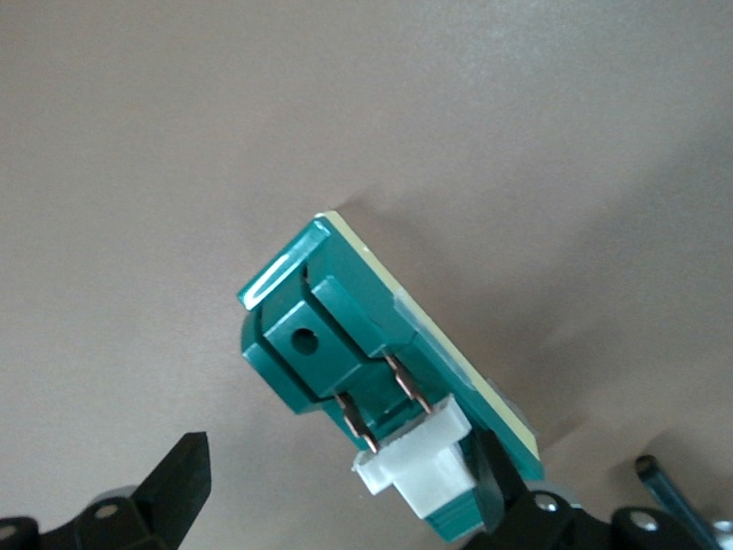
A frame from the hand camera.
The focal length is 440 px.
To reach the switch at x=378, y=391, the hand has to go right.
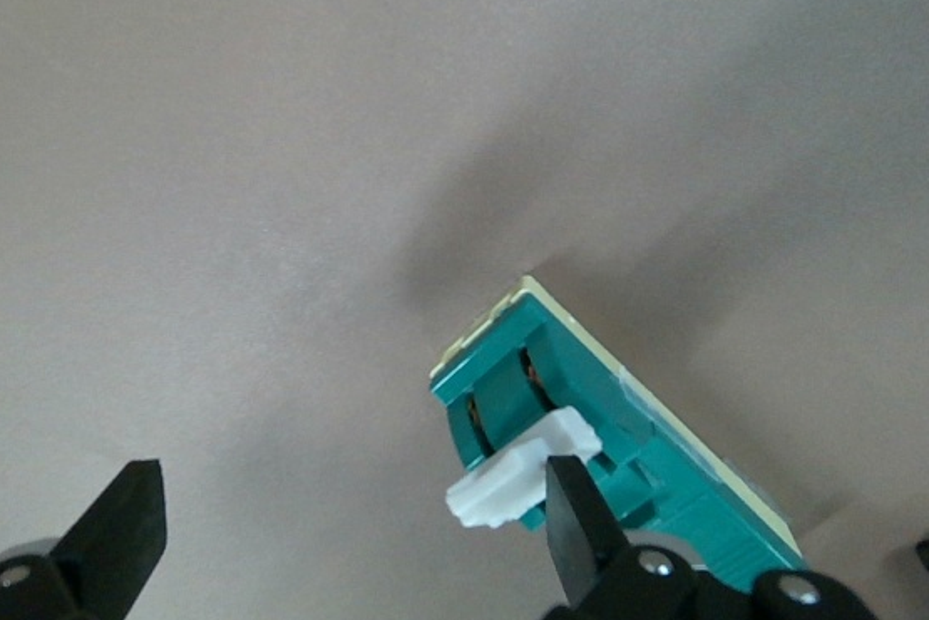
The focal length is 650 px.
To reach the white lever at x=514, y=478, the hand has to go right.
